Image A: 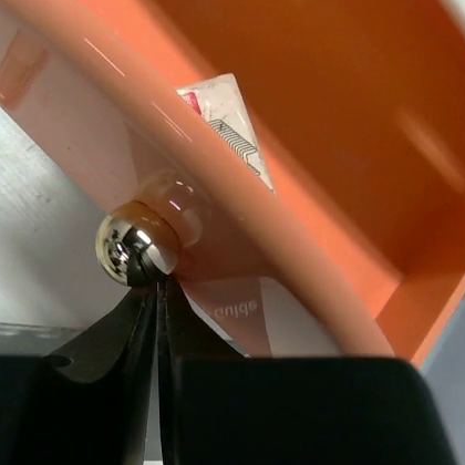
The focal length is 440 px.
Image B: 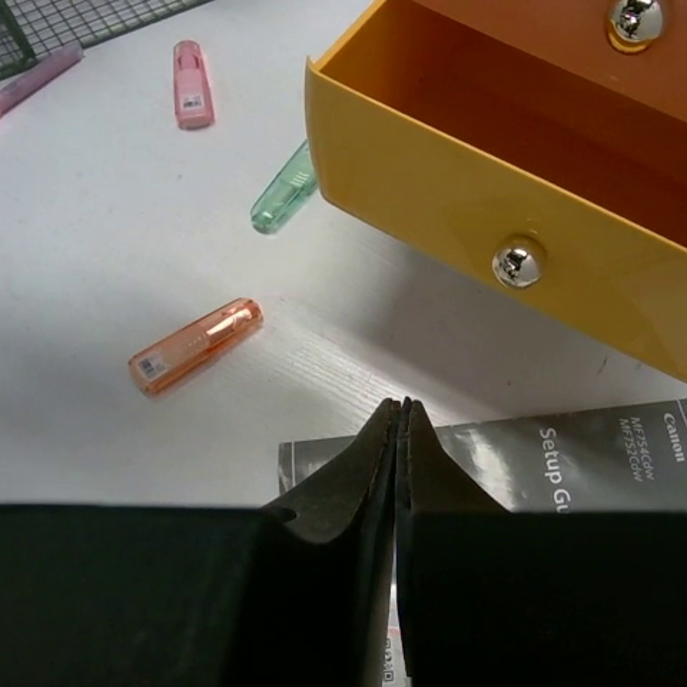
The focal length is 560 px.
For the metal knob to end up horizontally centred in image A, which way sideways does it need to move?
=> right
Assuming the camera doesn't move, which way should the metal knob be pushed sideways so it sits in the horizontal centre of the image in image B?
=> left
